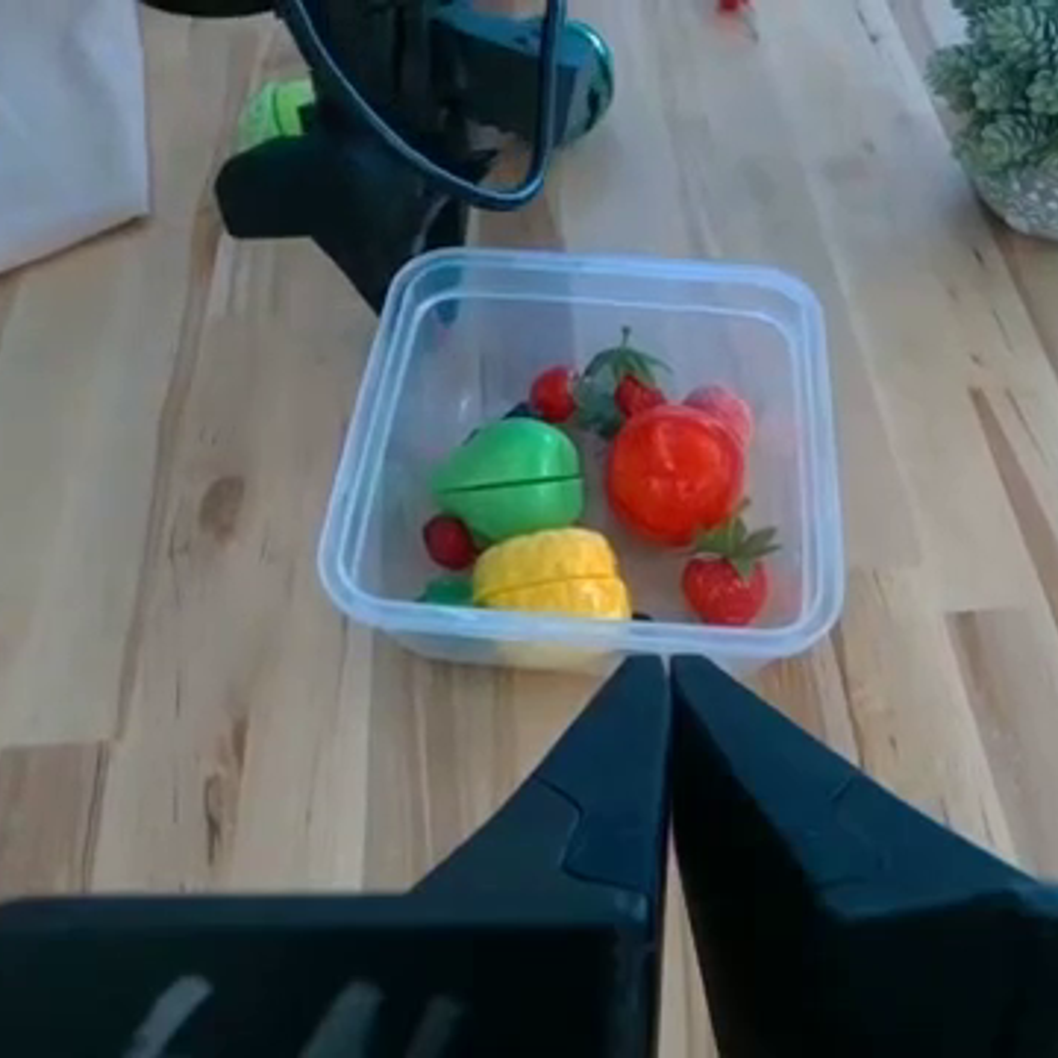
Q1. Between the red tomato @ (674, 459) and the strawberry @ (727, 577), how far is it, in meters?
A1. 0.048 metres.

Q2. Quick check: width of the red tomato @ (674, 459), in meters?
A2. 0.052 metres.

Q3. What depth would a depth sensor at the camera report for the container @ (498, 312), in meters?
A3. 0.398 metres.

